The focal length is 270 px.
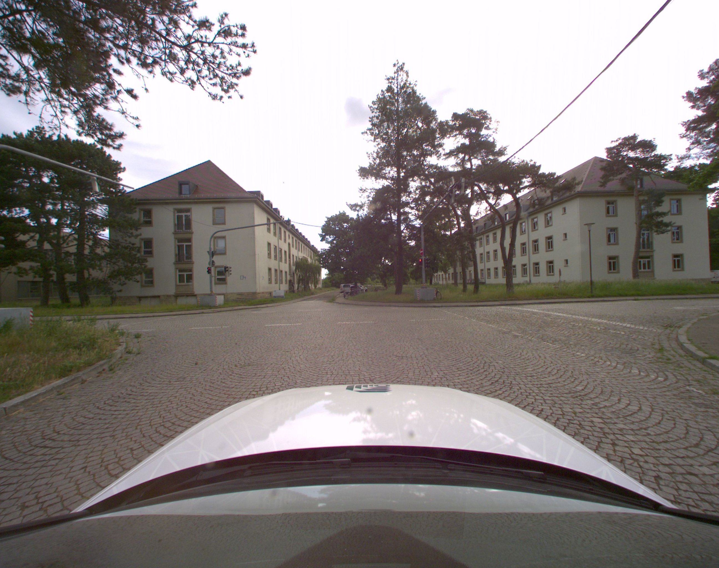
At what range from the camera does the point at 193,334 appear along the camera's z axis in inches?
378

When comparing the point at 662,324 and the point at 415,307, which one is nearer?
the point at 662,324

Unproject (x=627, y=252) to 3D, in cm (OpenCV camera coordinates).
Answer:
(3287, -370, 3363)

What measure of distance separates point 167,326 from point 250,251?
21.2m

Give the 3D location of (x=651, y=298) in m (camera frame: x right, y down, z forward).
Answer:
(19.27, 1.08, 18.05)

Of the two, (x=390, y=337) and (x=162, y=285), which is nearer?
(x=390, y=337)

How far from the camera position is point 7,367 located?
15.1ft

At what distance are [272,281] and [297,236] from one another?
63.7 ft

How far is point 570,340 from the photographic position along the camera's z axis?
712 centimetres

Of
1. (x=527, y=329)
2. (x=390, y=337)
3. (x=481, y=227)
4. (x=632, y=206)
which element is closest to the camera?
(x=390, y=337)

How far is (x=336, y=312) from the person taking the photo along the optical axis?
1506cm

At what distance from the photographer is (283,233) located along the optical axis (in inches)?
1777

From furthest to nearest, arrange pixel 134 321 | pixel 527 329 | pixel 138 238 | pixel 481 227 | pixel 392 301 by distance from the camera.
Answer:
pixel 481 227 > pixel 138 238 > pixel 392 301 > pixel 134 321 > pixel 527 329

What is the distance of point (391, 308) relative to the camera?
1698cm

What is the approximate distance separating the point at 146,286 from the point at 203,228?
931 centimetres

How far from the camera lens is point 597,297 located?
63.6ft

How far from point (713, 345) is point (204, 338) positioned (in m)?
12.9

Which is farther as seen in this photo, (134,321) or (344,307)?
(344,307)

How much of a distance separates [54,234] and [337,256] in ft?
92.2

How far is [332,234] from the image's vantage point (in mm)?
41624

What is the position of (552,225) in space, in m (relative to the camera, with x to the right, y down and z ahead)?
(26.75, -7.99, 38.19)

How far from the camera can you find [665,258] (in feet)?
111

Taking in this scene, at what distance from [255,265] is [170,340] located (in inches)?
963
